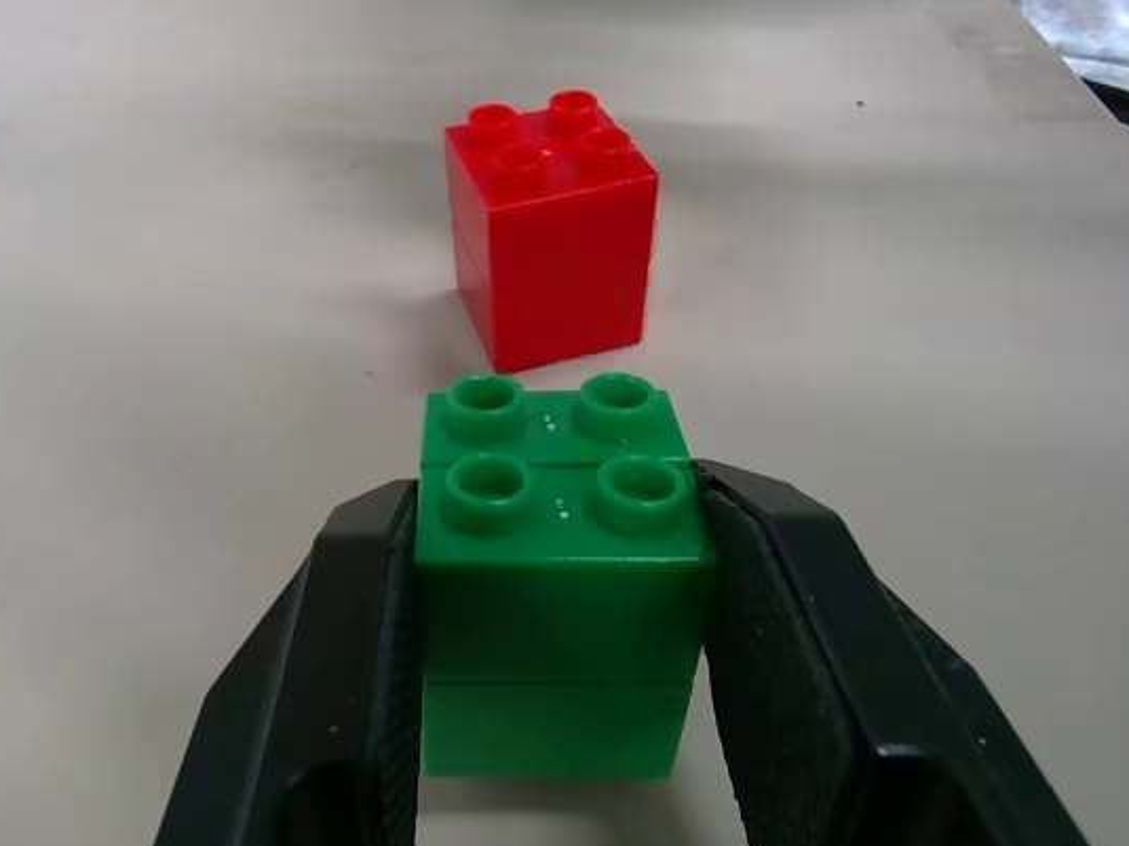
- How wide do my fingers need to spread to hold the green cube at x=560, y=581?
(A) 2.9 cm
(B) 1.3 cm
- (A)
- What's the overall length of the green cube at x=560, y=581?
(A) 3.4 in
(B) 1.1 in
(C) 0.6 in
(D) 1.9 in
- (D)
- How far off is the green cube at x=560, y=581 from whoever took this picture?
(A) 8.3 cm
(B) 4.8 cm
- (A)
